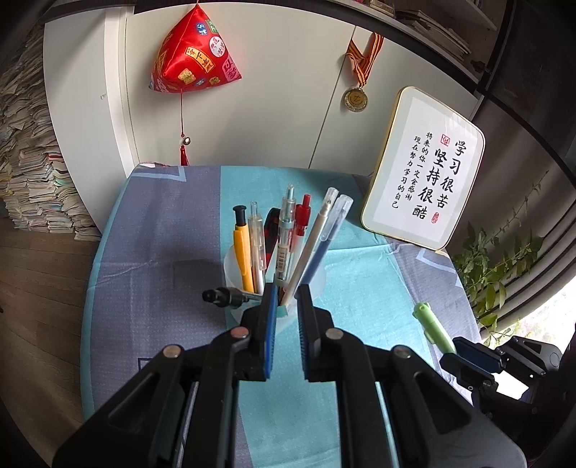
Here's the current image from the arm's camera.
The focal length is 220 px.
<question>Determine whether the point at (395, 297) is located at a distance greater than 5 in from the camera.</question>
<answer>yes</answer>
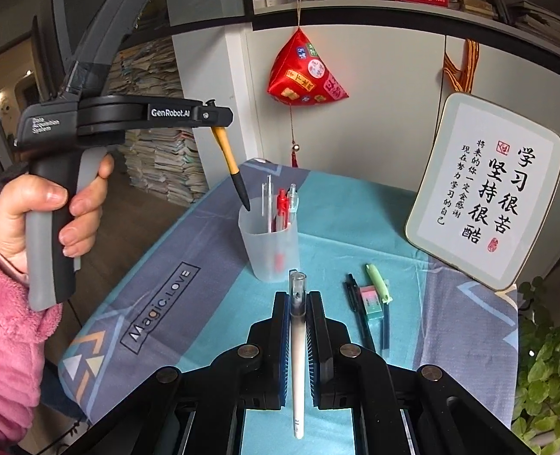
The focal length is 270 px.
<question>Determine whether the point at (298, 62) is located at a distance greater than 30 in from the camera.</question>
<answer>no</answer>
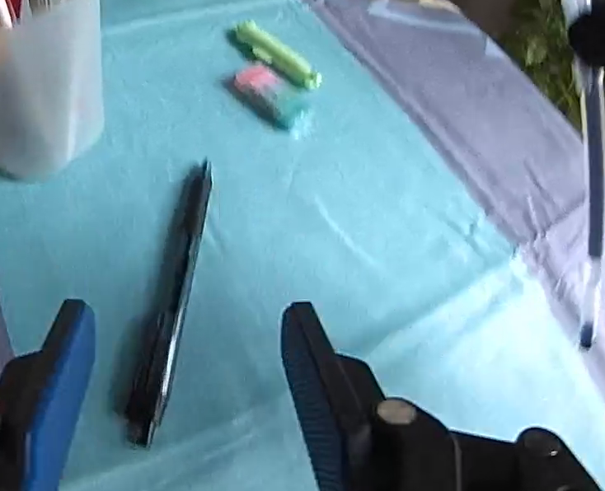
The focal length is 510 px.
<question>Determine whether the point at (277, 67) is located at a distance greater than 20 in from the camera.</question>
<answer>no</answer>
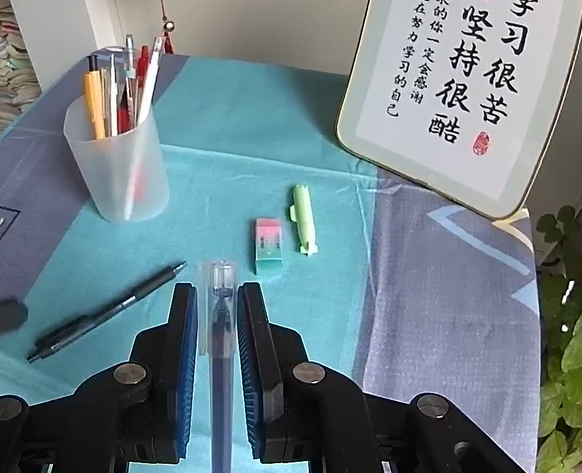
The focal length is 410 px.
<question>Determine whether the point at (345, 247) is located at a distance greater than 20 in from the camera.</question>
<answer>no</answer>
